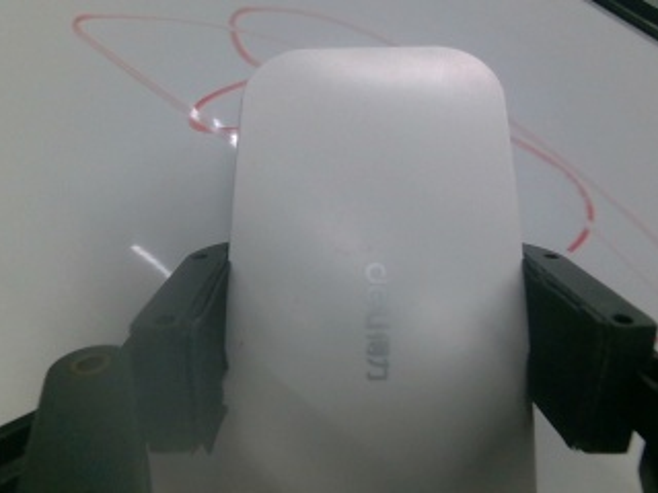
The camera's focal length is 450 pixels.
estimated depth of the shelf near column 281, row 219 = No shelf in this image.
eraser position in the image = column 377, row 278
